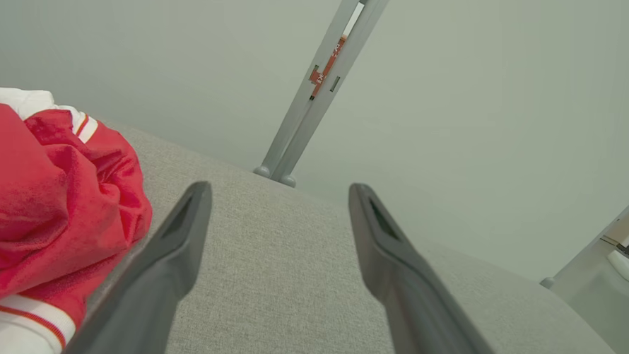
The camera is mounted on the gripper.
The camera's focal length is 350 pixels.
* **nearest pick (pixel (239, 229), pixel (220, 124)):** pixel (239, 229)
* **nearest pick (pixel (568, 120), pixel (319, 64)):** pixel (319, 64)
* **nearest pick (pixel (502, 4), pixel (139, 280)):** pixel (139, 280)
* **sensor-to-pixel (297, 47) distance:** 69.8 cm
* **direct distance pixel (319, 64)–pixel (139, 280):** 70.6 cm
* **pixel (220, 124) to pixel (239, 229) dist:** 45.0 cm
